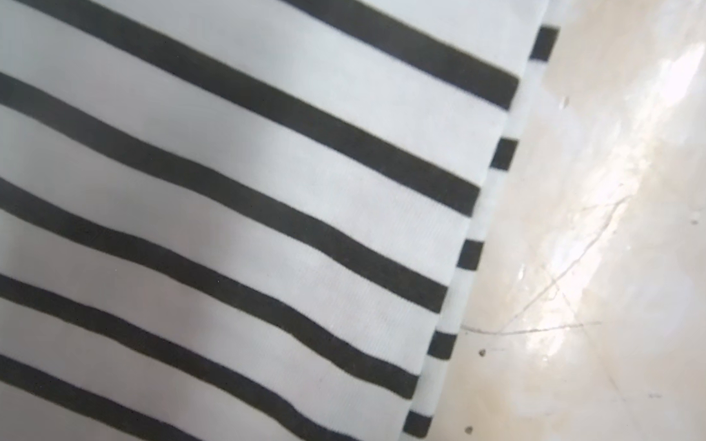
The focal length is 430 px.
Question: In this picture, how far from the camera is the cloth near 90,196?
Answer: Approx. 94 mm.

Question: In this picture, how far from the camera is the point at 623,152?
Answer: Approx. 81 mm.

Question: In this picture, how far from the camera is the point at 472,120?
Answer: Approx. 83 mm.

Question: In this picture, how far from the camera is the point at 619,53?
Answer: Approx. 79 mm.

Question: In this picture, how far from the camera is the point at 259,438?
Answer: Approx. 97 mm.

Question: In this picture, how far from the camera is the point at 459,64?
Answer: Approx. 82 mm.

